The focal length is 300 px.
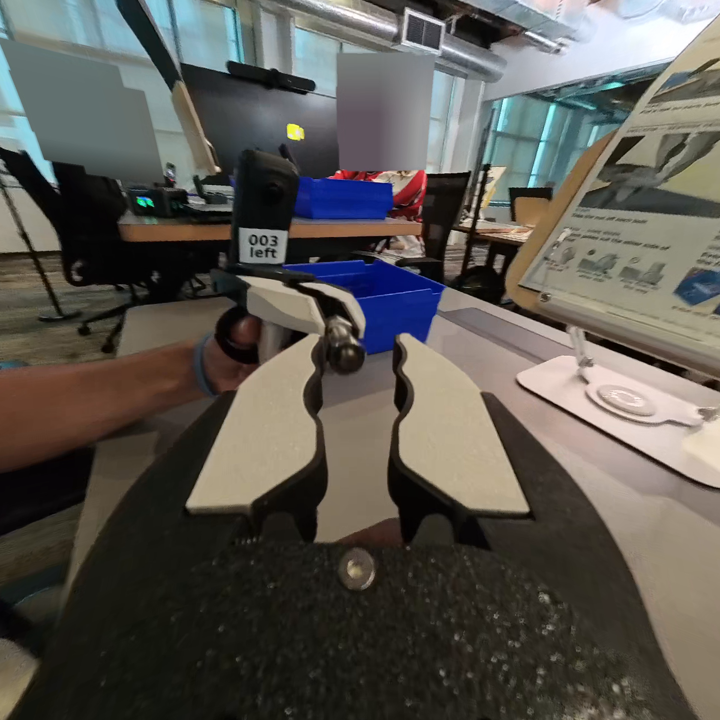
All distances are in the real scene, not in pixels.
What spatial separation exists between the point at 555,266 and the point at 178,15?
5.391 meters

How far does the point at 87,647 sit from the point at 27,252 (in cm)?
561.7

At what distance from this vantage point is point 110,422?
294mm

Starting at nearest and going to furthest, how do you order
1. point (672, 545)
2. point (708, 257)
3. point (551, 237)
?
point (672, 545) < point (708, 257) < point (551, 237)

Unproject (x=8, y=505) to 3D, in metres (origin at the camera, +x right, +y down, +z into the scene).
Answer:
(-0.319, 0.132, 0.274)

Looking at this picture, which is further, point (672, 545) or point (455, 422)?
point (672, 545)

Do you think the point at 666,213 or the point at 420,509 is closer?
the point at 420,509

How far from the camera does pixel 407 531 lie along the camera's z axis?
0.710ft

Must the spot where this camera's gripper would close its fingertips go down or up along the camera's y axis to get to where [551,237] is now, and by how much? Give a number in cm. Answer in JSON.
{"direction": "up", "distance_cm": 14.5}

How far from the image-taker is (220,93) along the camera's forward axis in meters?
2.953

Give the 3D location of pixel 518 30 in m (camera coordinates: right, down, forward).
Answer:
(2.089, -4.344, 3.983)

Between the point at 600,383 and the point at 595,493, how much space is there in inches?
8.63

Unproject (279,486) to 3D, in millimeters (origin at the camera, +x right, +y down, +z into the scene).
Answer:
(-18, 27, 66)

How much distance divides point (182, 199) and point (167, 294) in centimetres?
150.4

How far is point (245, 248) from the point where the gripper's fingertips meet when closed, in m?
0.164

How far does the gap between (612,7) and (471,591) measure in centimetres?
633.2

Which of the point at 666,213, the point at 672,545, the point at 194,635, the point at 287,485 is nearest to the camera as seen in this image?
the point at 194,635

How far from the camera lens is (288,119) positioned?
3.319m

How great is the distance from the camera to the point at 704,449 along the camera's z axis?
0.332 m

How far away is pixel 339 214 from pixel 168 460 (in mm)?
951

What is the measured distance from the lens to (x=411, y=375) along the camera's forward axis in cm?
10.1

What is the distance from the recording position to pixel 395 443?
7.6 cm

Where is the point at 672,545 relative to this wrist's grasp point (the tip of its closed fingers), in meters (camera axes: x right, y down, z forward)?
(0.249, 0.157, 0.097)

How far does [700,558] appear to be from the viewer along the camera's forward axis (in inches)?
9.14

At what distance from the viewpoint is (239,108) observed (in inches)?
120.94

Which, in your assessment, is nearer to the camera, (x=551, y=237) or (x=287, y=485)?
(x=287, y=485)

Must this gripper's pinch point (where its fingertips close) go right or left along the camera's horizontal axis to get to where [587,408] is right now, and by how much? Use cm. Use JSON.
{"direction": "right", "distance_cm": 29.2}
